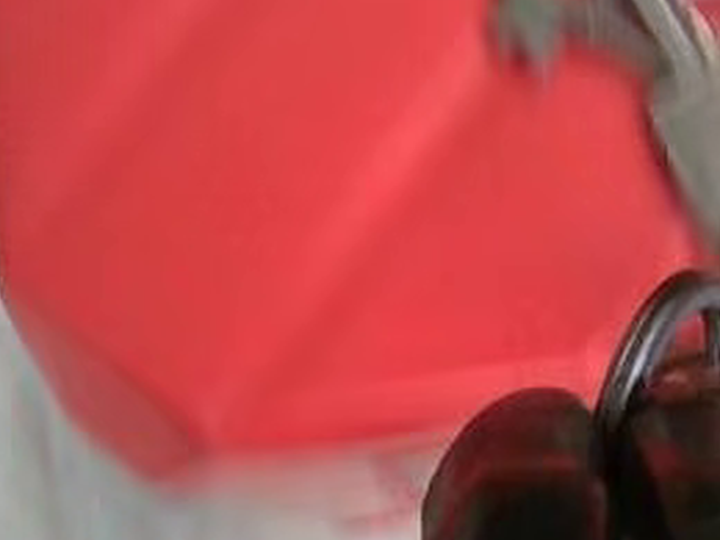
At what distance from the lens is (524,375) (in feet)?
0.63

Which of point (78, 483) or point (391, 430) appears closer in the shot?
point (391, 430)

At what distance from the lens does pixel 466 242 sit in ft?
0.65

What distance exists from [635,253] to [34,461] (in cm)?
54.1

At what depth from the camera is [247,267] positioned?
0.677ft

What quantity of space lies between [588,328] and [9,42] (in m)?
0.12

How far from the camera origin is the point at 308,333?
0.20 metres

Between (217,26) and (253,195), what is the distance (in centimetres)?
3.2

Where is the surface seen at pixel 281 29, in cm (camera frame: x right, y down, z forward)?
(-1.4, -4.3, 21.1)

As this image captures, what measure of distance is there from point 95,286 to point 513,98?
8.2cm

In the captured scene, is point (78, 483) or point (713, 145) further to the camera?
point (78, 483)

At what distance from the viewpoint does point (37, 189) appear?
21.6 cm

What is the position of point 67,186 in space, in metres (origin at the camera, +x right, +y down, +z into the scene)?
(-0.052, -0.014, 0.215)

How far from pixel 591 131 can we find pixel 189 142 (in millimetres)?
72

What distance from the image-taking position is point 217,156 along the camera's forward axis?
0.21 meters

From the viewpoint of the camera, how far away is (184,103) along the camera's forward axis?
0.21 metres

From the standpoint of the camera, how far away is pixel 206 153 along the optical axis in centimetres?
21.0

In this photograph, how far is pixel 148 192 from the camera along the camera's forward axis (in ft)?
0.69

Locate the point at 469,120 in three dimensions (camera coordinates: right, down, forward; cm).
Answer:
(1.9, -2.6, 20.1)

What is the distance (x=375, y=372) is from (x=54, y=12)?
0.09 metres
